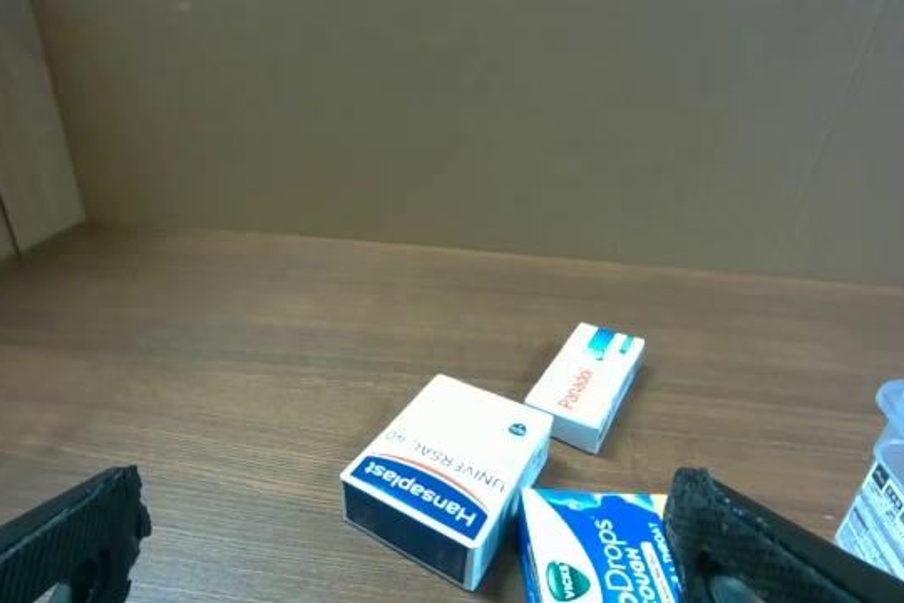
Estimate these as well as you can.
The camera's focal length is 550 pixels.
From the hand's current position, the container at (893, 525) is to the right.
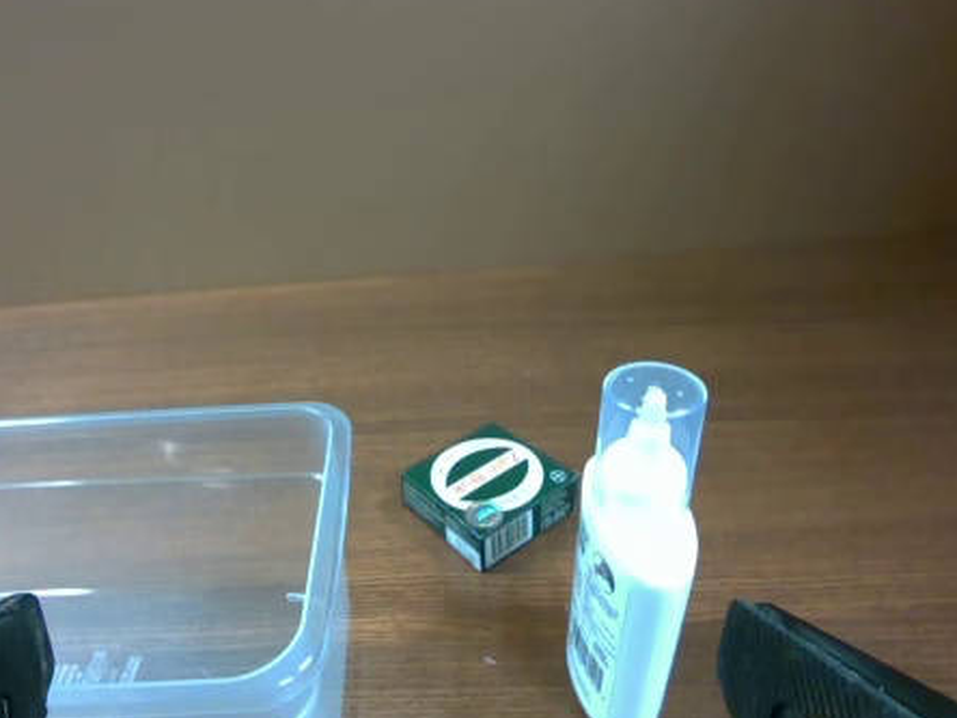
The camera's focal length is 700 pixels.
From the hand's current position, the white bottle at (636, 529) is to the right.
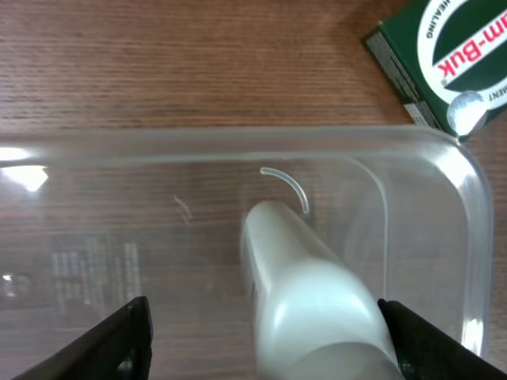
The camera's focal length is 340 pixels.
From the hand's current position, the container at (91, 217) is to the left.
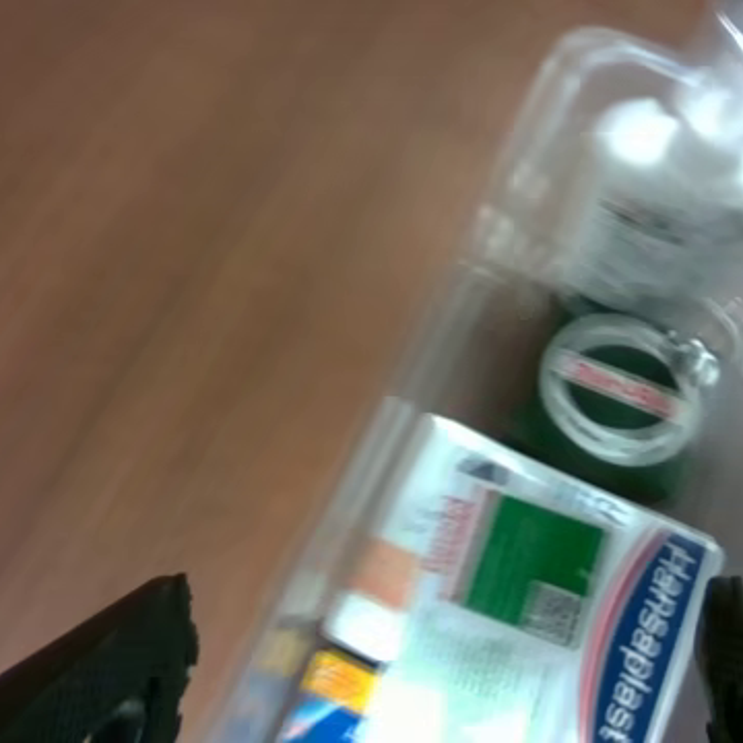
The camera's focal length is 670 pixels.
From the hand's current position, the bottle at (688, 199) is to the right.
